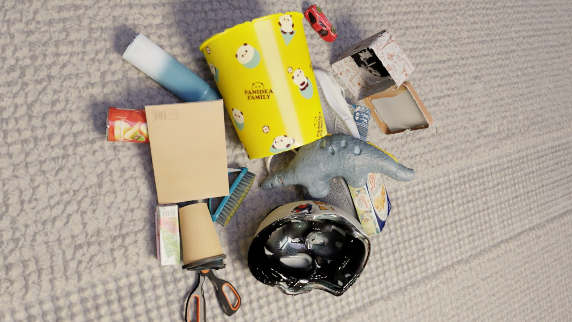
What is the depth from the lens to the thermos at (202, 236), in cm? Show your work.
Edges: (201, 202), (201, 270)
Physical size parallel to the image plane ≈ 14.3 cm
Apparent size = 270 − 202 = 68 px
Focal length ≈ 410 px
Depth = focal length × physical size / apparent size = 410 × 14.3 / 68 = 86.2 cm
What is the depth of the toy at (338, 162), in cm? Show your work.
Edges: (260, 187), (396, 162)
Physical size parallel to the image plane ≈ 31.3 cm
Apparent size = √((396 − 260)² + (187 − 162)²) = 138 px
Depth = focal length × physical size / apparent size = 410 × 31.3 / 138 = 93.0 cm
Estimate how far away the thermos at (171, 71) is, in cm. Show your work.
Edges: (132, 39), (218, 99)
Physical size parallel to the image plane ≈ 22.2 cm
Apparent size = √((218 − 132)² + (99 − 39)²) = 105 px
Depth = focal length × physical size / apparent size = 410 × 22.2 / 105 = 86.7 cm
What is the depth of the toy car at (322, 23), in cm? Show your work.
Edges: (309, 7), (334, 41)
Physical size parallel to the image plane ≈ 10.9 cm
Apparent size = √((334 − 309)² + (41 − 7)²) = 42 px
Depth = focal length × physical size / apparent size = 410 × 10.9 / 42 = 106.4 cm
